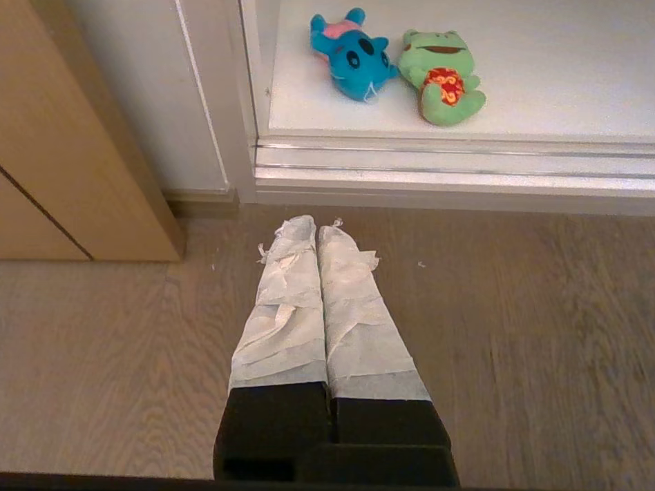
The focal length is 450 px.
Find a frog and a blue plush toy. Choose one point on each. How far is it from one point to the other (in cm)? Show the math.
Frog: pixel (436, 63), depth ≈ 76.3 cm
Blue plush toy: pixel (362, 68), depth ≈ 76.9 cm
Offset across the image ≈ 12.6 cm
Depth offset = 76.9 - 76.3 = 0.6 cm
Total distance = sqrt(offset across the image^2 + depth offset^2) = sqrt(12.6^2 + 0.6^2) = 12.6 cm
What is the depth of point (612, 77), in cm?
81.8
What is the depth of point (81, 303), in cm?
79.1
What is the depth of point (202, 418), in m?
0.698
